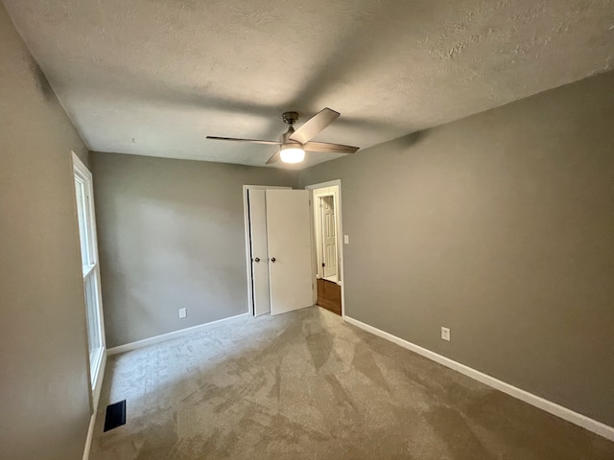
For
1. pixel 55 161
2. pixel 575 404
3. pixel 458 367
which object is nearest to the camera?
pixel 55 161

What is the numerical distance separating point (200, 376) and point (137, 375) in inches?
24.5

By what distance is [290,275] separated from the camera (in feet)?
13.4

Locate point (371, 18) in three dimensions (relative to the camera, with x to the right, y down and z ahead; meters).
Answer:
(0.27, -0.87, 1.08)

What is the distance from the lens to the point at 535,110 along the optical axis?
6.07 feet

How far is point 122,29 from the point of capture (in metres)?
1.09

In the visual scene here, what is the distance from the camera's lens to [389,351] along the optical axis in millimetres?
2809

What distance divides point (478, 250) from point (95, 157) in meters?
3.87

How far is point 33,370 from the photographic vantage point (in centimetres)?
101

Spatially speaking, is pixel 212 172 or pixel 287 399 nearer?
pixel 287 399

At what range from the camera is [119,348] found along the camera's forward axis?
2961 millimetres

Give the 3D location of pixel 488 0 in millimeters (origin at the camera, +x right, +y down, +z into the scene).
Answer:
(699, -884, 1014)

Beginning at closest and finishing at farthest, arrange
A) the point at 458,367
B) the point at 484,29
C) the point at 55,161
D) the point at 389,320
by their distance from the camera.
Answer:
the point at 484,29
the point at 55,161
the point at 458,367
the point at 389,320

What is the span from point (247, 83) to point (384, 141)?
5.86 feet

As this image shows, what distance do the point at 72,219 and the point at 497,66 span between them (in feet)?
9.12

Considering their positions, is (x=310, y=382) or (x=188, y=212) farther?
(x=188, y=212)

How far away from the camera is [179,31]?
112cm

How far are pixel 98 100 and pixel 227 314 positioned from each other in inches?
112

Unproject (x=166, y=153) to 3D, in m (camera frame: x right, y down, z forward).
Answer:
(-1.62, -0.88, 3.03)

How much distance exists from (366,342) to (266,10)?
120 inches

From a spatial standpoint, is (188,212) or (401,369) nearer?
(401,369)

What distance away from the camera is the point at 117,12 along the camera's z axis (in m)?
1.00

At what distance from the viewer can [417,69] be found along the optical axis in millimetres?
1479
